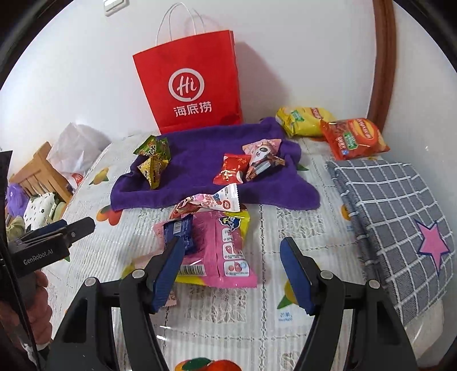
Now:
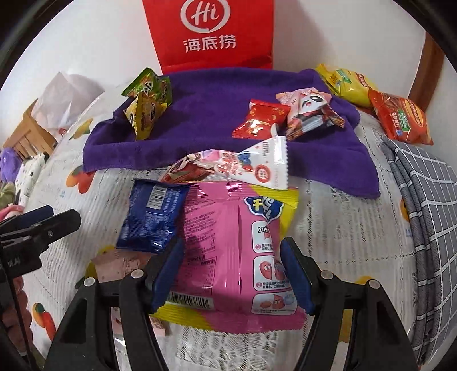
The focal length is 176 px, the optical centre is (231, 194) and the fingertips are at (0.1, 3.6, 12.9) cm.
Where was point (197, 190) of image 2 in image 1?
[193, 217]
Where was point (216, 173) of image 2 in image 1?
[202, 207]
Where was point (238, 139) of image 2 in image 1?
[217, 185]
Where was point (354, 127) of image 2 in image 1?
[298, 160]
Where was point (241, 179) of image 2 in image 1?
[216, 209]
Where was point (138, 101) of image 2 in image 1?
[151, 162]
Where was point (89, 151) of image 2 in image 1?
[116, 196]
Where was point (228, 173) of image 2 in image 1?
[208, 206]
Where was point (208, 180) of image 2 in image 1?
[200, 211]
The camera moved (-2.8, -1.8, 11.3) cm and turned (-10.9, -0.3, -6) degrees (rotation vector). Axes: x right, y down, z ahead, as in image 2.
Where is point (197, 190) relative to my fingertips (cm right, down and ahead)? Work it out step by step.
Same point in image 1: (193, 217)
Lens distortion: small
Without the rotation = (193, 217) rotated by (10.9, 0.3, 6) degrees = (194, 179)
Disparity in y = 179 - 190 = -11 px
Pixels from centre = 179 - 194 = -15 px
Depth = (focal length * move down - pixels from centre * move ahead) / disparity = (176 * (-1.8) - (-15) * 11.3) / (-11) = (-316.8 - (-169.5)) / (-11) = -147.3 / (-11) = 13.4 cm
Right of the camera = (x - centre x) * depth / focal length = (197 - 231) * 13.4 / 176 = -2.6 cm
Down from the camera = (y - centre y) * depth / focal length = (190 - 194) * 13.4 / 176 = -0.3 cm
Offset = (right, down, depth) - fingertips = (-2.6, -0.3, 13.4) - (0.1, 3.6, 12.9) = (-2.7, -3.9, 0.5) cm
Between the fingers? no
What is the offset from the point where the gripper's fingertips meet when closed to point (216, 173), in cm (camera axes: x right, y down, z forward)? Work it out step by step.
Same point in image 1: (202, 207)
Lens distortion: too large to triangulate
Depth by eye ~ 14.1 cm
Right of the camera = (x - centre x) * depth / focal length = (216 - 231) * 14.1 / 176 = -1.2 cm
Down from the camera = (y - centre y) * depth / focal length = (173 - 194) * 14.1 / 176 = -1.7 cm
Offset = (right, down, depth) - fingertips = (-1.2, -1.7, 14.1) - (0.1, 3.6, 12.9) = (-1.3, -5.3, 1.2) cm
Between the fingers? no
